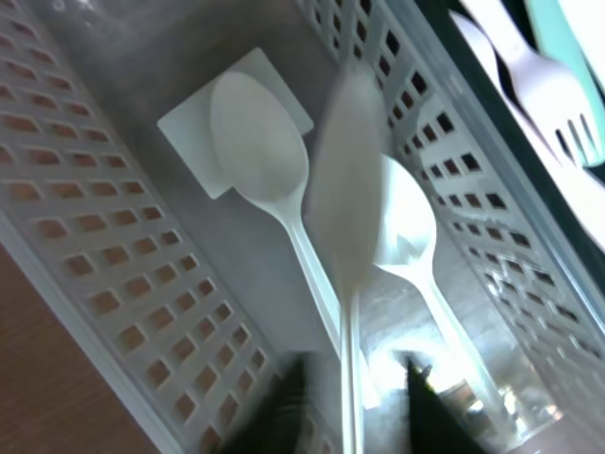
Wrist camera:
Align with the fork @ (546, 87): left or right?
Right

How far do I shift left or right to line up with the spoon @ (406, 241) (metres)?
0.026 metres to the right

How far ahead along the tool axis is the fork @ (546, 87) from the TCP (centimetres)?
11.7 centimetres

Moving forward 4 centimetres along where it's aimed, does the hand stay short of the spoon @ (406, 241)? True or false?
True

